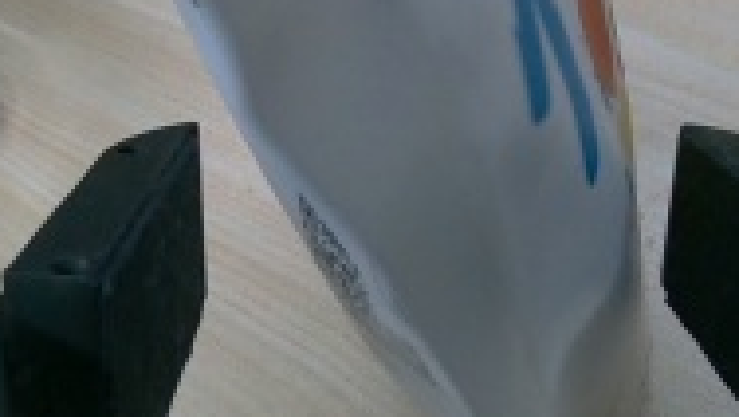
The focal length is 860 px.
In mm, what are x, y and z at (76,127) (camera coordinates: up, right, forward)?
(21, -75, 217)

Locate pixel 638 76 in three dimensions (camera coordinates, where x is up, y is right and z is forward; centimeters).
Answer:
(2.8, 5.7, 17.9)

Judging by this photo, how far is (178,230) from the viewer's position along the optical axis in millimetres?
89

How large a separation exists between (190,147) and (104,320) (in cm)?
3.0

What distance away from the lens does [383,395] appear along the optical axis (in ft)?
0.53

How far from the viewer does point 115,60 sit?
0.23 metres

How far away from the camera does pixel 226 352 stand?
175 mm

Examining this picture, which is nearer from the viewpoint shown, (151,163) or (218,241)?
(151,163)

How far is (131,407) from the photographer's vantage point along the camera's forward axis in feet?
0.25

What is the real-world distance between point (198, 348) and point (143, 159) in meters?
0.09

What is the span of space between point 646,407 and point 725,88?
0.07 metres

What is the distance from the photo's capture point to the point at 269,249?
18.3cm

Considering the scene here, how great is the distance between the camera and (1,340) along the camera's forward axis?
0.07m

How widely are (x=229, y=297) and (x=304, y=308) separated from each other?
0.057 ft

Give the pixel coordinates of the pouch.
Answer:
[398,53]

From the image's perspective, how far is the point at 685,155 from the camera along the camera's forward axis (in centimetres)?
9.6
